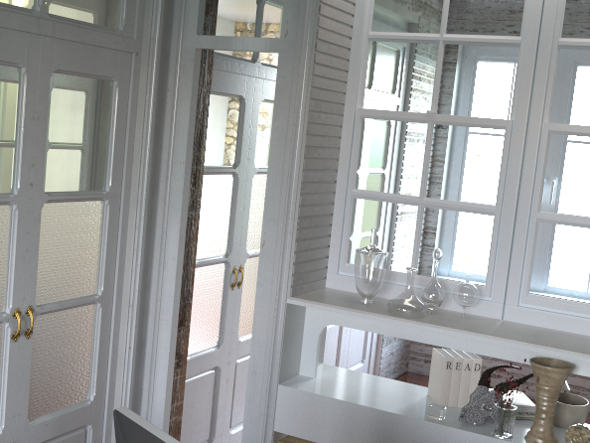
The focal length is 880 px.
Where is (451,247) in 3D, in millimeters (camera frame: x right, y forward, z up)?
(608, 3473, -103)

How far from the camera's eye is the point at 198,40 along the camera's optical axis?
3.50 metres

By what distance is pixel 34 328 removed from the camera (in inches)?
123

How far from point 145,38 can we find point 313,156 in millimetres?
811

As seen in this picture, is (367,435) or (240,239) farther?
(240,239)

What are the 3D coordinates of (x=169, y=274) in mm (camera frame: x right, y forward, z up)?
(-521, 3620, -220)

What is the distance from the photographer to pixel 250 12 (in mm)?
3449

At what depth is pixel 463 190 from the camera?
3443mm

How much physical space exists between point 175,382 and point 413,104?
5.11 ft

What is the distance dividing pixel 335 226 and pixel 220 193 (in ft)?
2.56

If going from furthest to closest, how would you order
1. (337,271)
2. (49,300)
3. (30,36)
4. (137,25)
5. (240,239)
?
(240,239), (337,271), (137,25), (49,300), (30,36)

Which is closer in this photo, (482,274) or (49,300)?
(49,300)

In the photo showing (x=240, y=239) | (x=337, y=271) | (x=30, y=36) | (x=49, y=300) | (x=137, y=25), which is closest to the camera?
(x=30, y=36)

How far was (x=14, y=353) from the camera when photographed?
3.03 meters

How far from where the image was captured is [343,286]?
3.65 meters

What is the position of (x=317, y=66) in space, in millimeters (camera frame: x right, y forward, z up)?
(83, 3321, 584)

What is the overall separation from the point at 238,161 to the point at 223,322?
808 mm

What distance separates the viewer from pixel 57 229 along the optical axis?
10.4ft

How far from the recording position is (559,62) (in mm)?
3268

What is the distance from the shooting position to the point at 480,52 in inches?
133

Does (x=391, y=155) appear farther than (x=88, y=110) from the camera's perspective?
Yes

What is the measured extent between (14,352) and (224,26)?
59.0 inches

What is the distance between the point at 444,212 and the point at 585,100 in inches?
25.8
